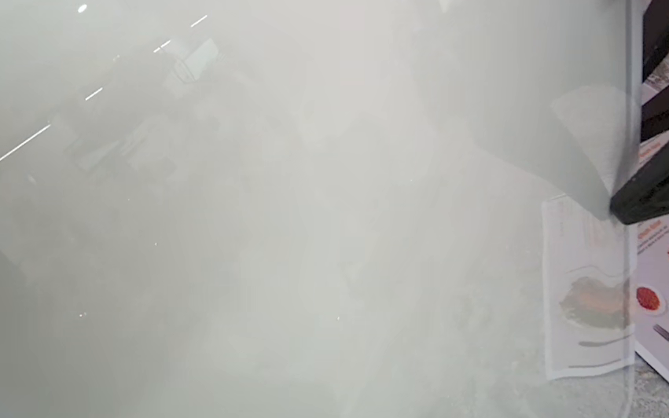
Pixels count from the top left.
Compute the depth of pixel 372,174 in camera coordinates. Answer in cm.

9.5 cm

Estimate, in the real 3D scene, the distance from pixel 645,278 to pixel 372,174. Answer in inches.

13.3 in

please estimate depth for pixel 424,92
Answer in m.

0.104 m

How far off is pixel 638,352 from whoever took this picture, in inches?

13.0 in

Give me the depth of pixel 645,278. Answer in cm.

36.2 cm

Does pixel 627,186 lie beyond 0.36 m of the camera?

nope

